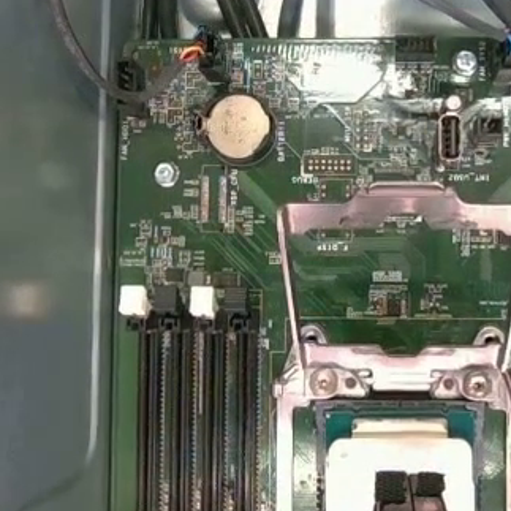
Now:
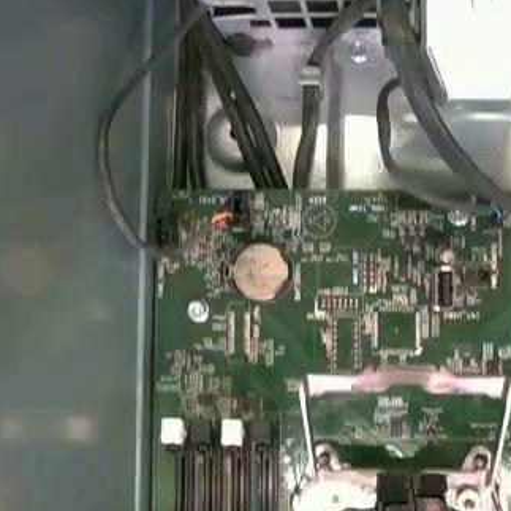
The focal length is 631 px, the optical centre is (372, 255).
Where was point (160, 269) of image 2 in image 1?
[124, 129]
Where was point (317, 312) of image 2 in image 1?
[303, 175]
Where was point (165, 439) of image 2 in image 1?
[125, 309]
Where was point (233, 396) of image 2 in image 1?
[206, 271]
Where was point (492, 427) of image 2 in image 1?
[505, 305]
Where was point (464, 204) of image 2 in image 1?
[472, 50]
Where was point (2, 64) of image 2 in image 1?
out of view
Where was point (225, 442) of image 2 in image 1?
[195, 312]
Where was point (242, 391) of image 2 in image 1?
[217, 266]
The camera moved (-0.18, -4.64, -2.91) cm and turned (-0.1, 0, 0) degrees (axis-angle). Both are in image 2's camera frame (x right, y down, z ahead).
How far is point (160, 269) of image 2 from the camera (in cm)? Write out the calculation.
Match in image 1: (124, 129)
Lens distortion: small
Corrected for the turn = (124, 129) rotated by (0.1, 0, 0) degrees = (124, 128)
Disparity in y = 128 - 269 = -141 px
Pixels from centre = 128 - 255 = -127 px
Depth = (focal length * move down - pixels from centre * move ahead) / disparity = (631 * (-4.64) - (-127) * (-2.91)) / (-141) = (-2927.84 - 369.57) / (-141) = -3297.41 / (-141) = 23.4 cm
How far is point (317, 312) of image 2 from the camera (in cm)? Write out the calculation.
Match in image 1: (303, 175)
Lens distortion: small
Corrected for the turn = (303, 175) rotated by (0.1, 0, 0) degrees = (303, 174)
Disparity in y = 174 - 312 = -138 px
Pixels from centre = 174 - 255 = -81 px
Depth = (focal length * move down - pixels from centre * move ahead) / disparity = (631 * (-4.64) - (-81) * (-2.91)) / (-138) = (-2927.84 - 235.71) / (-138) = -3163.55 / (-138) = 22.9 cm
